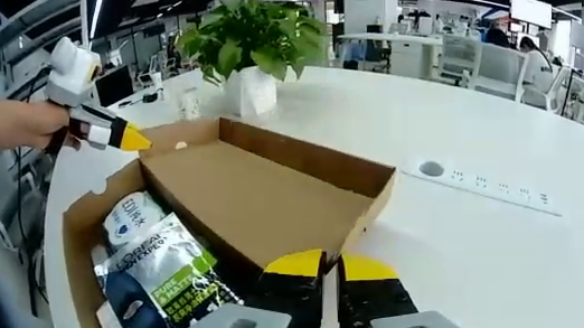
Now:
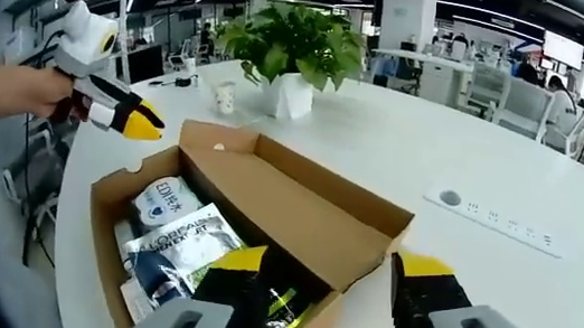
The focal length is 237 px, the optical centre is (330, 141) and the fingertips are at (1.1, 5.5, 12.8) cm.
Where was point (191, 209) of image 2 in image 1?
[154, 222]
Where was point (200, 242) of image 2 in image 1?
[163, 254]
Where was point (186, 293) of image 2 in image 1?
[153, 310]
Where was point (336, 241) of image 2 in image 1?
[311, 214]
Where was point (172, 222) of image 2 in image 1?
[136, 238]
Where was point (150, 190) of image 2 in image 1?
[117, 209]
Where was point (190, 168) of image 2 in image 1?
[150, 178]
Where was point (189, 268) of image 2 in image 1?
[154, 283]
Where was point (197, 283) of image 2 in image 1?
[163, 299]
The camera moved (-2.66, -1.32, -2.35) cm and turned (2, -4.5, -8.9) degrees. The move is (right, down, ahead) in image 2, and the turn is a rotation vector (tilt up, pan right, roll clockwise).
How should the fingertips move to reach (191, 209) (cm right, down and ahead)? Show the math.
Match in image 1: (154, 222)
Lens distortion: too large to triangulate
Depth by eye ≈ 21.8 cm
Right of the camera ≈ -15.1 cm
Down from the camera ≈ 7.4 cm
From the fingertips = (right, down, depth) − fingertips = (-15.1, 7.4, 21.8) − (1.1, 5.5, 12.8) = (-16.2, 1.9, 9.0) cm
Between the fingers? no
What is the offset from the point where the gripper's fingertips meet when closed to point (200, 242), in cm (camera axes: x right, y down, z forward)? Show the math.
Match in image 1: (163, 254)
Lens distortion: too large to triangulate
Depth by eye ≈ 18.4 cm
Right of the camera ≈ -12.2 cm
Down from the camera ≈ 9.5 cm
From the fingertips = (right, down, depth) − fingertips = (-12.2, 9.5, 18.4) − (1.1, 5.5, 12.8) = (-13.3, 4.0, 5.6) cm
Between the fingers? no
